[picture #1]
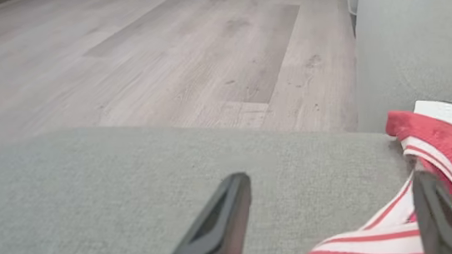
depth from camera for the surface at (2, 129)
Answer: about 1.21 m
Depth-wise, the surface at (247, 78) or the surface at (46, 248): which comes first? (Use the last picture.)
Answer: the surface at (46, 248)
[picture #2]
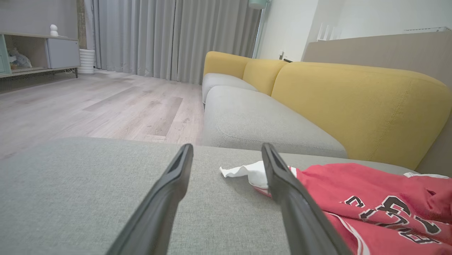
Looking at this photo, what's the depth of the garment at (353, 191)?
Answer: about 0.31 m
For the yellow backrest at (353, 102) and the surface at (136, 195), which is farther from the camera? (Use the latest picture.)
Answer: the yellow backrest at (353, 102)
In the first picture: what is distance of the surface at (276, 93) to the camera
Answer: about 1.28 m
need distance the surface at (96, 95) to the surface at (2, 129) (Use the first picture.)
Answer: about 0.26 m
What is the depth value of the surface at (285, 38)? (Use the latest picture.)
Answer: about 2.16 m
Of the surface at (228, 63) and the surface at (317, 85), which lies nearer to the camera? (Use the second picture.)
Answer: the surface at (317, 85)
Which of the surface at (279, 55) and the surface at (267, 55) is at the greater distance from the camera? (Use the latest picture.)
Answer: the surface at (267, 55)
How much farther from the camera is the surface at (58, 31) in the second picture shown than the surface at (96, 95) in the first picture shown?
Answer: 0.81 m
